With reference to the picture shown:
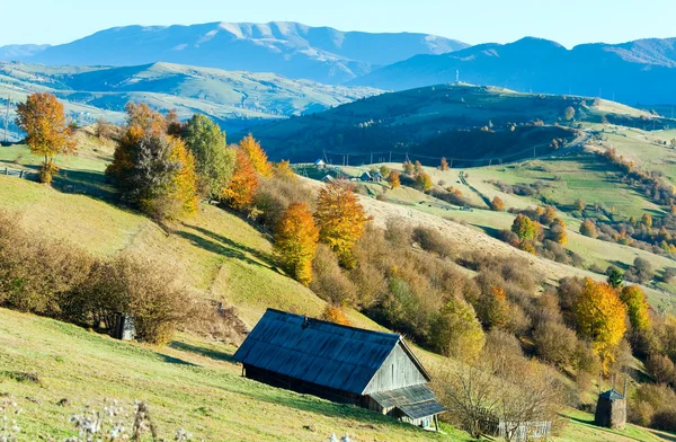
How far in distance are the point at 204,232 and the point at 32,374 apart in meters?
50.8

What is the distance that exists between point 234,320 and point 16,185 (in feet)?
84.9

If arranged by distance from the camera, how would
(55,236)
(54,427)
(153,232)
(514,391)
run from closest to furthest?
(54,427) < (514,391) < (55,236) < (153,232)

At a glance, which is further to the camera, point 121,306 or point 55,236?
point 55,236

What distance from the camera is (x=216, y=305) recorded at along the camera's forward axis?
2152 inches

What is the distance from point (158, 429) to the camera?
62.3 feet

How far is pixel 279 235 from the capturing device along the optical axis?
73438 mm

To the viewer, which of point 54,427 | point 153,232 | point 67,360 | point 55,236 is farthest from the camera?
point 153,232

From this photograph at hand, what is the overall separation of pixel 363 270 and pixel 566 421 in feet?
121

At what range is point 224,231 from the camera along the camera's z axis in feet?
250

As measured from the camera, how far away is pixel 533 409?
35.9 meters

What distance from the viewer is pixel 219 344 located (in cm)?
4762

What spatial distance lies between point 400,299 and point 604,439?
28199 mm

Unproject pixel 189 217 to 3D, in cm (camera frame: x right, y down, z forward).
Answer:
(-1557, -41, 7450)

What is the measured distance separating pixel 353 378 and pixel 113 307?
14767 millimetres

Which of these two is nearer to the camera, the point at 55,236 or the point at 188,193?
the point at 55,236

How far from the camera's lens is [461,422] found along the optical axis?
3978 cm

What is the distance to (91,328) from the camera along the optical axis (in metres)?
41.9

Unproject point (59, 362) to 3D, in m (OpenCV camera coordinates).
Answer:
(-10.45, 5.30, 26.58)

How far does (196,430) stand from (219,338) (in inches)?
1132

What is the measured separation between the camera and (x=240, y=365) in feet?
142

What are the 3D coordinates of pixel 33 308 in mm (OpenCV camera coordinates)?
(-17022, 4877, 39594)

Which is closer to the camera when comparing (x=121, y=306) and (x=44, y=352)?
(x=44, y=352)
